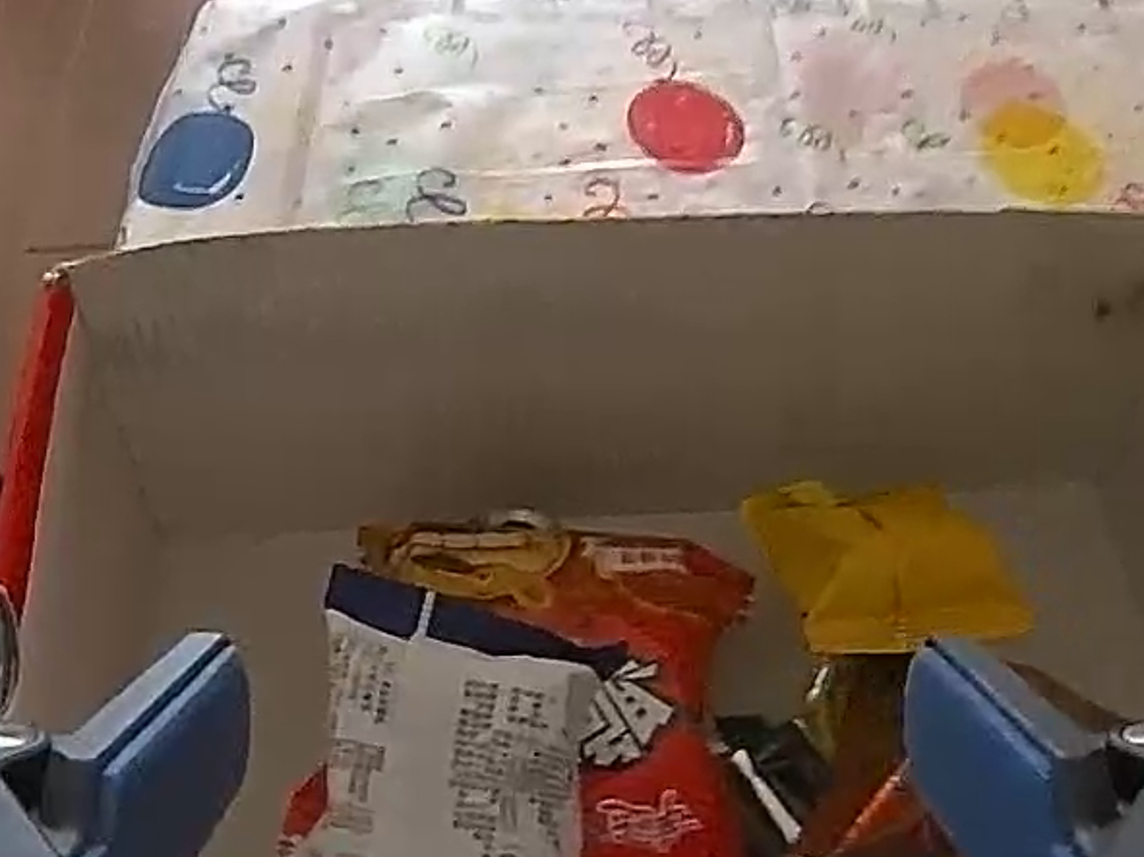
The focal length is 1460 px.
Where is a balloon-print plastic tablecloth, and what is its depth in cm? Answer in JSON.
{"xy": [792, 111], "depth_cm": 51.6}
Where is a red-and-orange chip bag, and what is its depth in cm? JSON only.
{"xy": [651, 647], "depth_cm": 32.6}
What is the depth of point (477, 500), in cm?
38.5
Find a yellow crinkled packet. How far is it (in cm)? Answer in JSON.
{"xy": [879, 565], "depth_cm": 31.9}
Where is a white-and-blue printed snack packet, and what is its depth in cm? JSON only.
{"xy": [453, 768], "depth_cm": 28.1}
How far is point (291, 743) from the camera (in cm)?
34.9
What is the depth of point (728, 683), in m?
0.360
